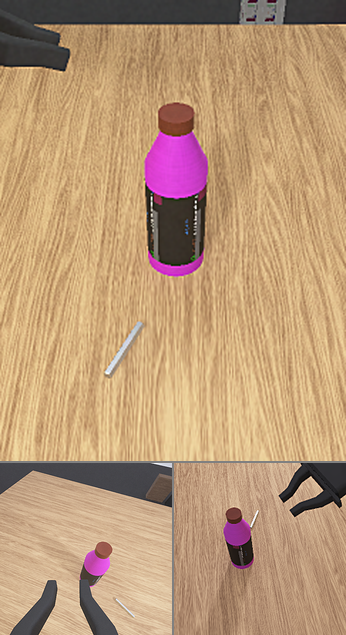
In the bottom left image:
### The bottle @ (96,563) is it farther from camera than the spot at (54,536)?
No.

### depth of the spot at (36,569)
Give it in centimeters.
Roughly 33.2 cm.

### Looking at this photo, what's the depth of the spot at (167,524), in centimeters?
Roughly 54.1 cm.

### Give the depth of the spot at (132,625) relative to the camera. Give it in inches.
Roughly 11.6 in.

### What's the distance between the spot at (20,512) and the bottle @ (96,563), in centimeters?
Roughly 42.2 cm.

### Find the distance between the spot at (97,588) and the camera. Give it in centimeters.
Roughly 33.0 cm.

